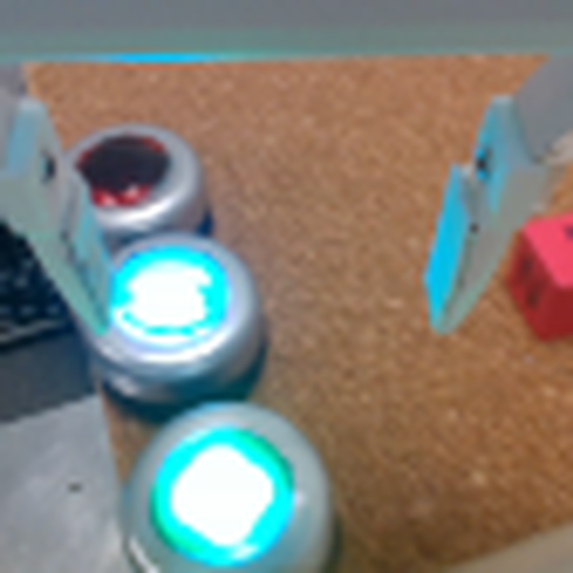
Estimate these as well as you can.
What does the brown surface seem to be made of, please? Cork or a cork-like material
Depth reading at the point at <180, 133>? 15.3 inches.
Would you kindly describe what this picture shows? A gripper's two fingers are held over a speckled brown surface with three round silvery devices, two of them glowing cyan and one dark red and unlit-looking, and a red block at the right edge.
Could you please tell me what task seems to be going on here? Possibly pressing or handling round devices
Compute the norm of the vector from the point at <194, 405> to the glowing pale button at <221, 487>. 2.1 inches.
